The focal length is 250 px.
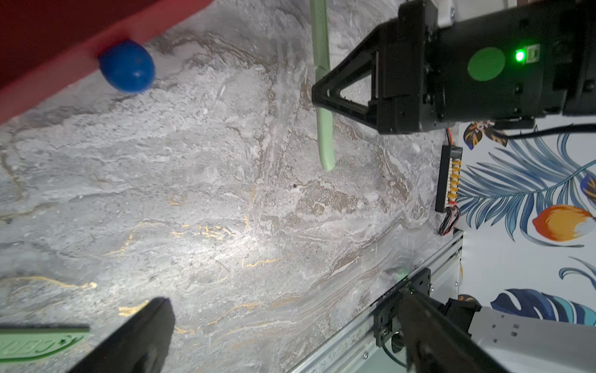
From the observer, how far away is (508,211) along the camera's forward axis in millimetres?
621

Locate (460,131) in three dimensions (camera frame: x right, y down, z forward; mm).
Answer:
(426, -138, 659)

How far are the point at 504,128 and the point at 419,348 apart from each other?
0.143 meters

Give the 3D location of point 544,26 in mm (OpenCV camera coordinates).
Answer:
(132, -80, 132)

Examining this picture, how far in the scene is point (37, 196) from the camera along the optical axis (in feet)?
0.522

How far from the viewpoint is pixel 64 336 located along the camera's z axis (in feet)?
0.579

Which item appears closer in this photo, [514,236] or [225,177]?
[225,177]

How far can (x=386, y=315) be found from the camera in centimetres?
46.5

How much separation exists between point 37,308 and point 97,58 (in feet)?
0.547

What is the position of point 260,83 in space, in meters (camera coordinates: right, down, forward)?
(-0.039, -0.101, 0.249)

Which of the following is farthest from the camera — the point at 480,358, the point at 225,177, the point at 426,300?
the point at 426,300

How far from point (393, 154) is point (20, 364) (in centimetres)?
47.1

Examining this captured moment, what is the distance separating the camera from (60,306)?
177mm

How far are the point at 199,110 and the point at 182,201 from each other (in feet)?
0.259

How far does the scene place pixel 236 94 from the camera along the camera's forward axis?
0.235 metres

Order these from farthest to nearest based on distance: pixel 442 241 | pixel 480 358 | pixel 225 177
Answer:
1. pixel 442 241
2. pixel 225 177
3. pixel 480 358

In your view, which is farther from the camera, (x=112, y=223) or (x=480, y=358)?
(x=112, y=223)

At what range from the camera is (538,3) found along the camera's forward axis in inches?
5.32

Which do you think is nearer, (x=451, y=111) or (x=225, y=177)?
(x=451, y=111)

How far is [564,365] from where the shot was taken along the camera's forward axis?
1.001ft

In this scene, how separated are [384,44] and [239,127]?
0.477 feet

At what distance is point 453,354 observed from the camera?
0.236 feet

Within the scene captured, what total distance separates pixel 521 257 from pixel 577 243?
0.101 metres
